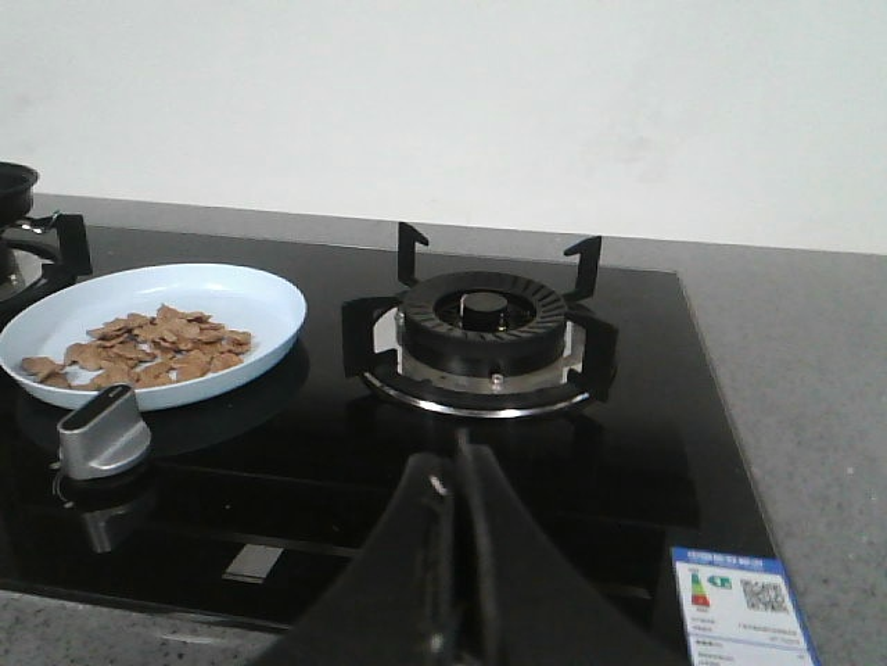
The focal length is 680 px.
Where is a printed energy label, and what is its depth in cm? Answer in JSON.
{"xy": [733, 605], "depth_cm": 27.3}
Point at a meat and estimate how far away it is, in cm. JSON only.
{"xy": [147, 348], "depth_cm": 43.8}
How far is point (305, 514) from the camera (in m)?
0.316
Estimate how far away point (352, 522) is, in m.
0.311
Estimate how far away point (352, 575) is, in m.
0.077
